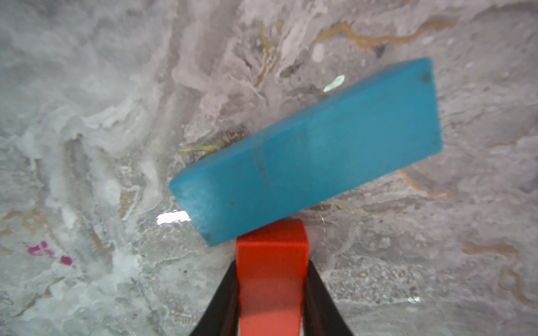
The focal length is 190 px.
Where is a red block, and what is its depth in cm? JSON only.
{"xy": [271, 250], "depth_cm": 7.5}
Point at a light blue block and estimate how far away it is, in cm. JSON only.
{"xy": [370, 130], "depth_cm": 5.9}
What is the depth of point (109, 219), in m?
0.09
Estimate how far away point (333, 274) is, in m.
0.10
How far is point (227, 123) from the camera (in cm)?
7.3
